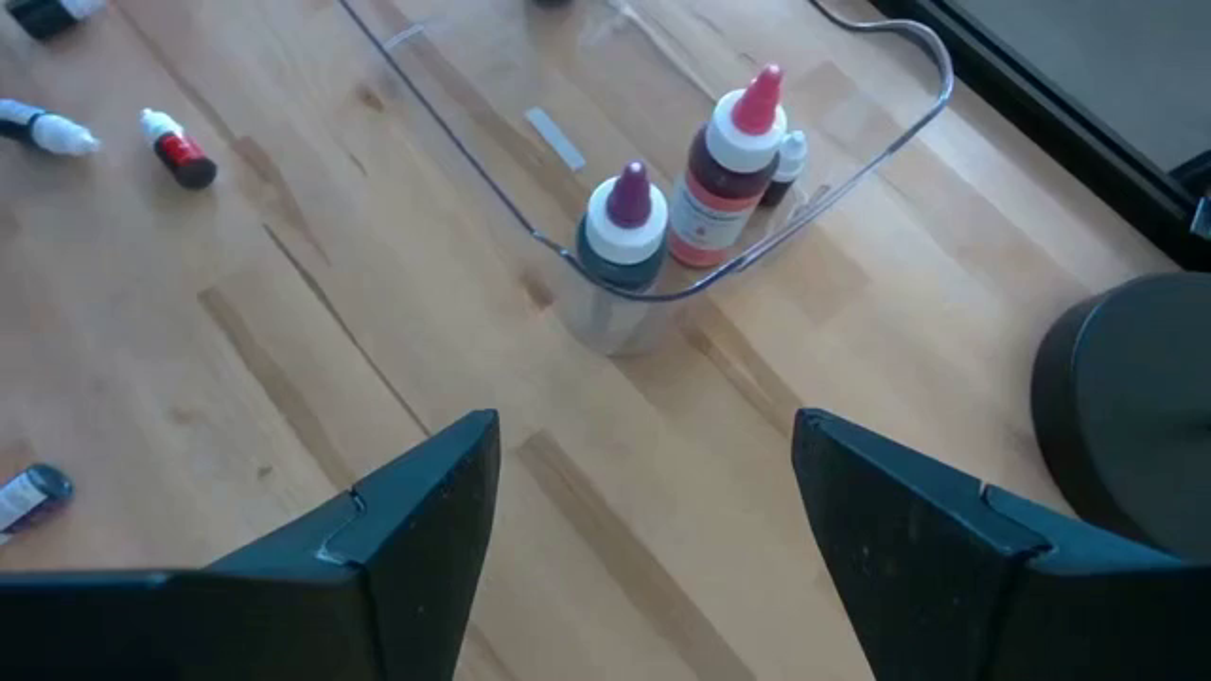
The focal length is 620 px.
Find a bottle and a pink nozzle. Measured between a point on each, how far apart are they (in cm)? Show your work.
Bottle: at (733, 150), depth ~ 18.3 cm
Pink nozzle: at (754, 110), depth ~ 17.6 cm
Difference in the image plane ~ 1.0 cm
Depth difference = 18.3 - 17.6 = 0.7 cm
Total distance = sqrt(difference in the image plane**2 + depth difference**2) = sqrt(1.0**2 + 0.7**2) = 1.2 cm
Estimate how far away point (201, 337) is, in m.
0.286
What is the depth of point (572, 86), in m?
0.343
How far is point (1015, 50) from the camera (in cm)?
38.1
